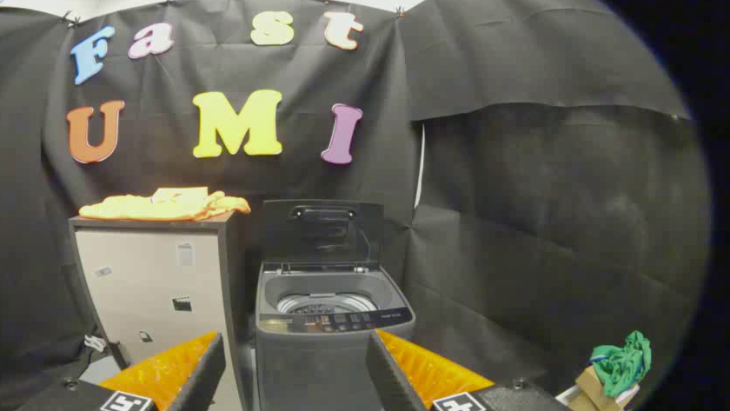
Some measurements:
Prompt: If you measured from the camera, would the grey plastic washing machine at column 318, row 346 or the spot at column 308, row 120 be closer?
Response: The grey plastic washing machine at column 318, row 346.

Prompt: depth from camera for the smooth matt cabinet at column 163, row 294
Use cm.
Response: 48.6 centimeters.

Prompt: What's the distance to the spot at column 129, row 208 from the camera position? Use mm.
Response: 440 millimeters.

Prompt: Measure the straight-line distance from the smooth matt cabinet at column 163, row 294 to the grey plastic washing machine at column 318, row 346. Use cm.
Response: 38.7 centimeters.

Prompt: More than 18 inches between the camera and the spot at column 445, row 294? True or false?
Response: True.

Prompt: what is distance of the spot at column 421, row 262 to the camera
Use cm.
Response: 117.0 centimeters.

